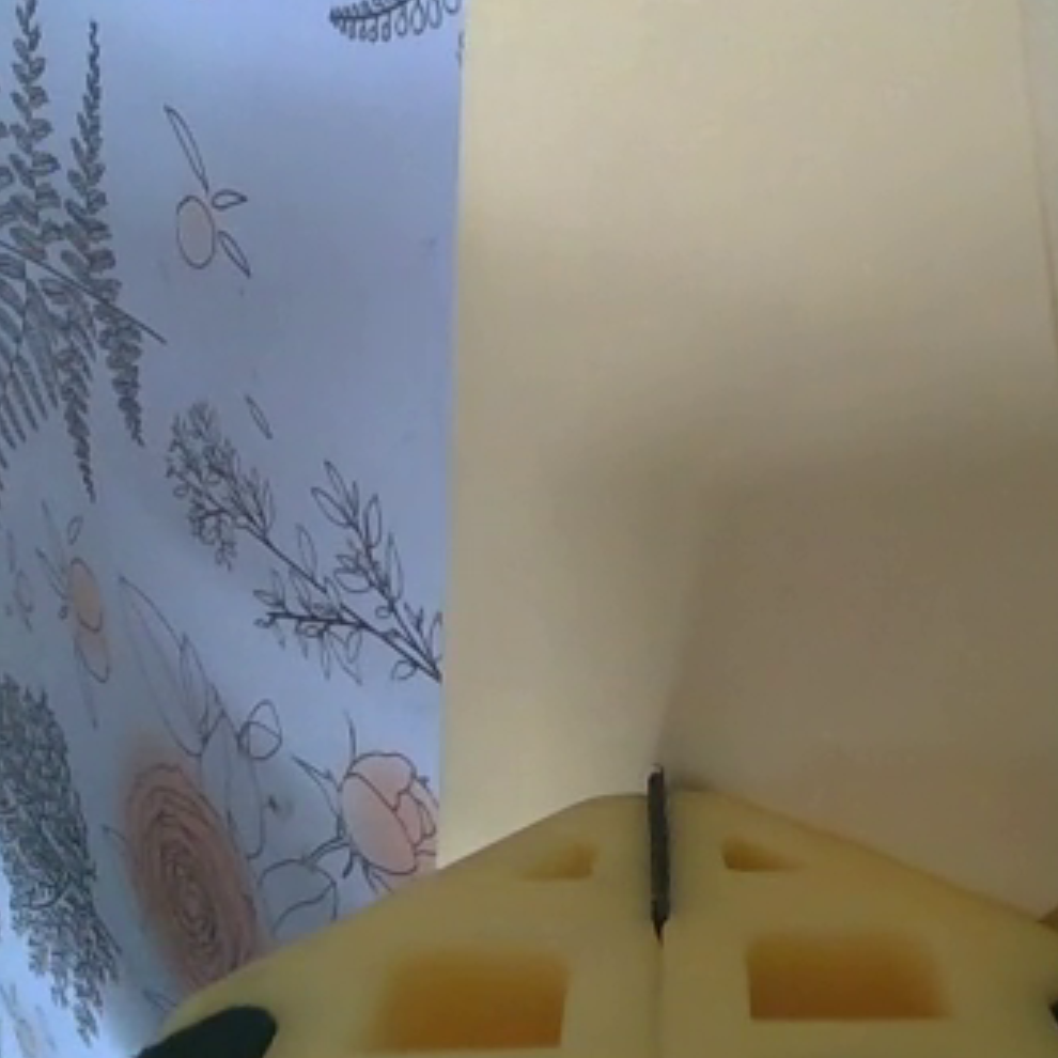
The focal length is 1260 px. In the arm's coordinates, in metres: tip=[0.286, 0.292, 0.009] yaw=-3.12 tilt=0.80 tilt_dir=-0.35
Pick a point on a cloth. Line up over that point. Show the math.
Cloth: at (94, 254)
Going straight down, the gripper lands at: (686, 843)
Gap right in the image ~ -0.096 m
Gap up in the image ~ 0.042 m
Image right, in the arm's axes = (cos(yaw), sin(yaw)) = (cos(-3.12), sin(-3.12)) = (-1.000, -0.022)
Image up, in the arm's axes = (-sin(yaw), cos(yaw)) = (0.022, -1.000)
Move = gap right * image right + gap up * image up = -0.096 * (-1.000, -0.022) + 0.042 * (0.022, -1.000) = (0.097, -0.040) m
New position = tip + move = (0.286, 0.292) + (0.097, -0.040) = (0.383, 0.252) m
Length of the move = sqrt(0.097**2 + (-0.040)**2) = 0.105 m
Lined up before moving (within 0.02 m)? 0.105 >= 0.02, so no
